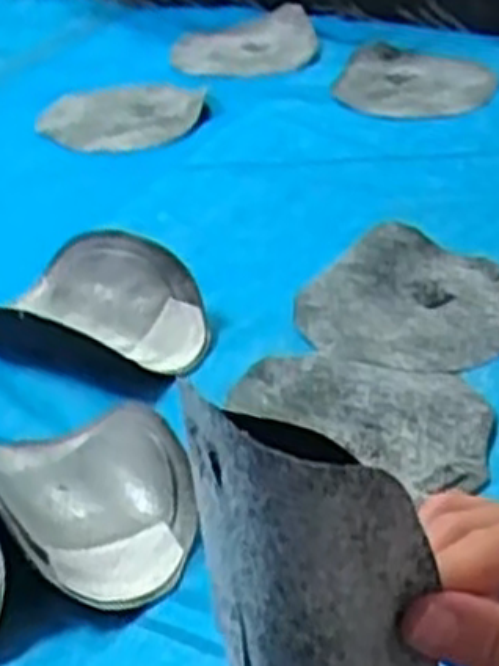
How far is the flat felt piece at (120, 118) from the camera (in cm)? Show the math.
Endpoints: (36, 119), (200, 118)
Real size: about 13.7 cm
Apparent size = sqrt((200 - 36)^2 + (119 - 118)^2) = 164 px
Focal length: about 1120 px
Depth = focal length * real size / apparent size = 1120 * 13.7 / 164 = 93.6 cm
